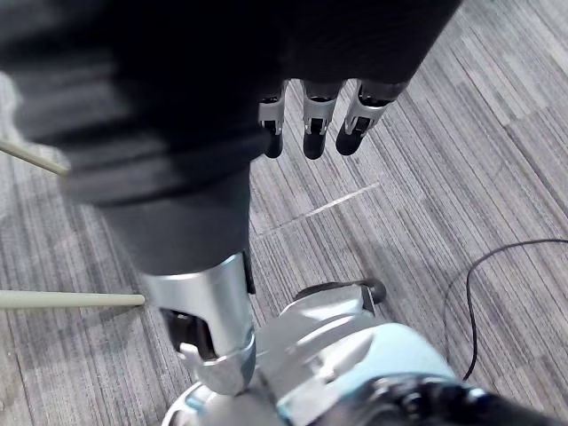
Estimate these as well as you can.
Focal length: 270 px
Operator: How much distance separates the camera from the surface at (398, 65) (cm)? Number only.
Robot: 7.9
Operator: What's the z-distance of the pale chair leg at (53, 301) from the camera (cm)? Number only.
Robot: 39.9
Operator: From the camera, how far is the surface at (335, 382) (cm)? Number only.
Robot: 10.8
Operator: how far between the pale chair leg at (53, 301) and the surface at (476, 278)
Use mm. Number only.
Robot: 761
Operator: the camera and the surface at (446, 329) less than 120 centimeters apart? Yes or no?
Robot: Yes
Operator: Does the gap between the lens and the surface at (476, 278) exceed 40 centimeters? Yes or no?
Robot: Yes
